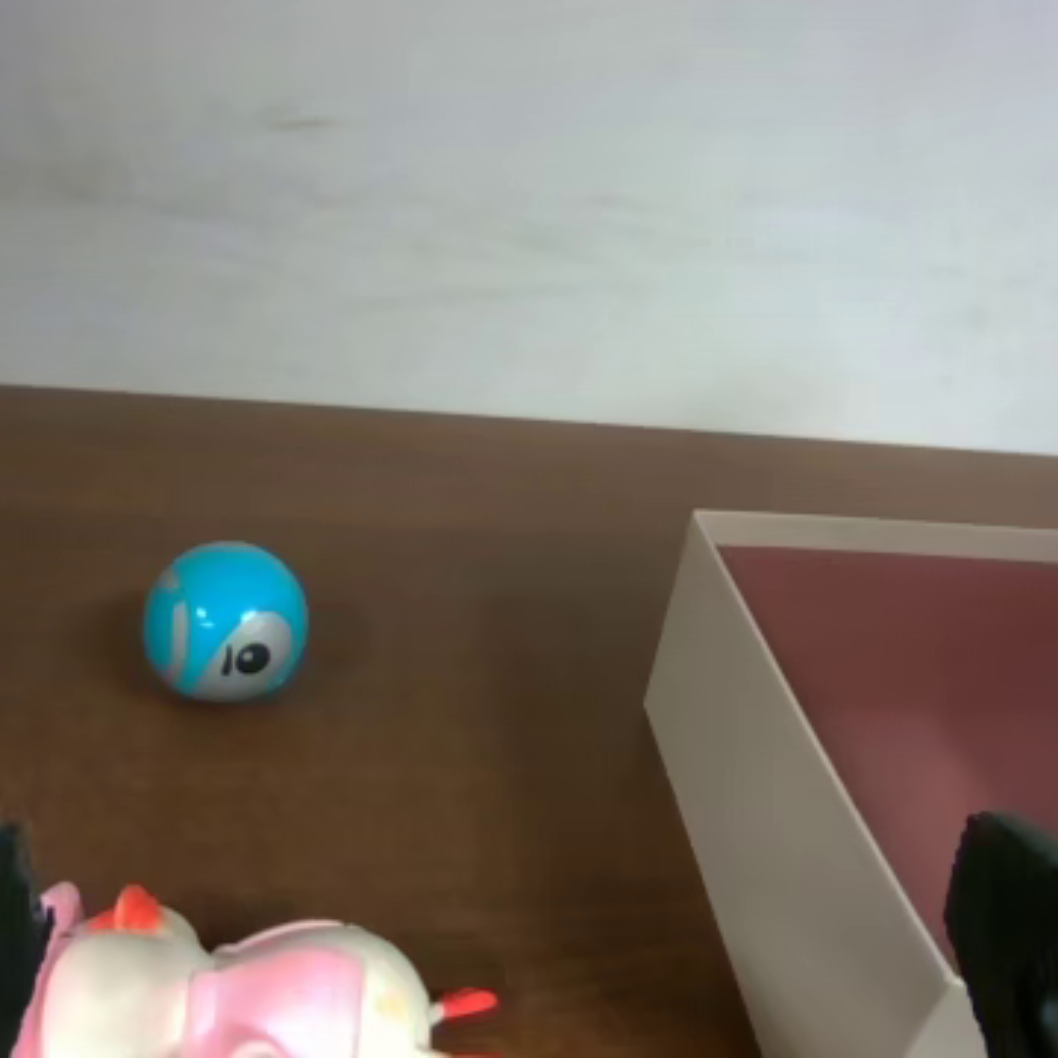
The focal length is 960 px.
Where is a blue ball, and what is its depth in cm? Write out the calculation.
Position in the image: (224, 606)
Edge pixels: (145, 621), (307, 621)
Apparent size = 307 − 145 = 162 px
Physical size ≈ 5.6 cm
Depth = focal length × physical size / apparent size = 960 × 5.6 / 162 = 33.2 cm
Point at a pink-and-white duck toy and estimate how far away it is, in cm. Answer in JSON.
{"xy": [304, 994], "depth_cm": 21.0}
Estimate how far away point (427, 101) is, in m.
0.53
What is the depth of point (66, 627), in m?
0.39
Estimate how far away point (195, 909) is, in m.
0.28
